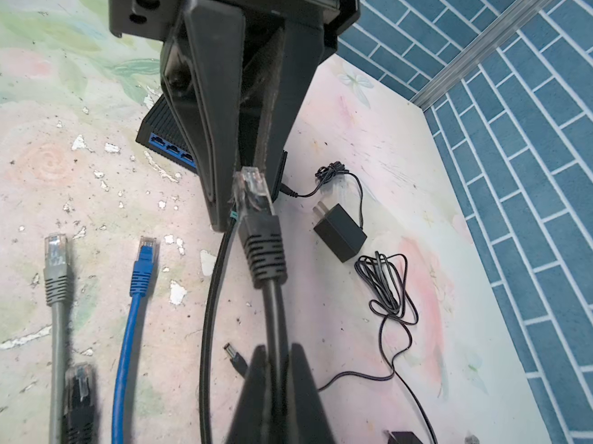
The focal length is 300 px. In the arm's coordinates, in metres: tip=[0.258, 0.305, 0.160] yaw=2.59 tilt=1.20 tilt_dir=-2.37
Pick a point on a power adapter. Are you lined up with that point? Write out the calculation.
Power adapter: at (337, 228)
Spot straight below the gripper: (149, 402)
Offset right in the image ~ 0.155 m
Offset up in the image ~ 0.148 m
Image right, in the arm's axes = (cos(yaw), sin(yaw)) = (cos(2.59), sin(2.59)) = (-0.852, 0.524)
Image up, in the arm's axes = (-sin(yaw), cos(yaw)) = (-0.524, -0.852)
Move = offset right * image right + offset up * image up = 0.155 * (-0.852, 0.524) + 0.148 * (-0.524, -0.852) = (-0.210, -0.045) m
Goal = tip + move = (0.258, 0.305) + (-0.210, -0.045) = (0.048, 0.260) m
Distance to move = sqrt((-0.210)**2 + (-0.045)**2) = 0.215 m
Lined up (within 0.02 m)? 0.215 >= 0.02, so no
